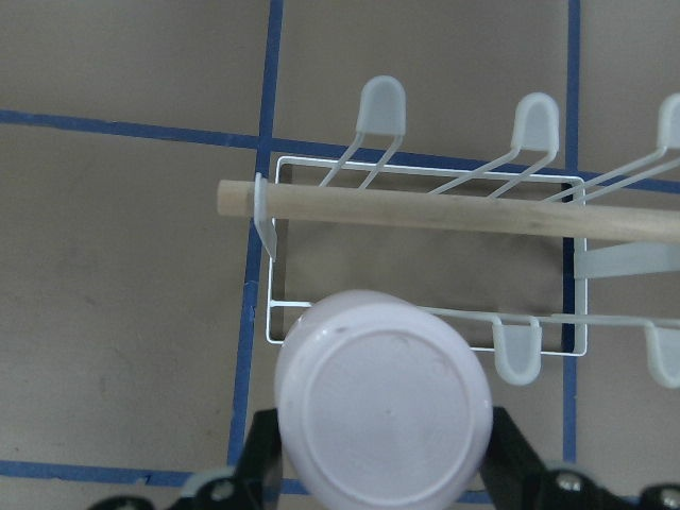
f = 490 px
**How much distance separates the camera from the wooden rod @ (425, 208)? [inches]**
7.4 inches or so.

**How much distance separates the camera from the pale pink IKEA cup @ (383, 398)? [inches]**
5.4 inches or so.

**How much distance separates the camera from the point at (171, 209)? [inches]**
13.8 inches or so.

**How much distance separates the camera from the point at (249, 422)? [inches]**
13.4 inches or so.

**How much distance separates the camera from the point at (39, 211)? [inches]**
13.5 inches or so.

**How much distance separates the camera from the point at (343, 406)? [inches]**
5.3 inches or so.

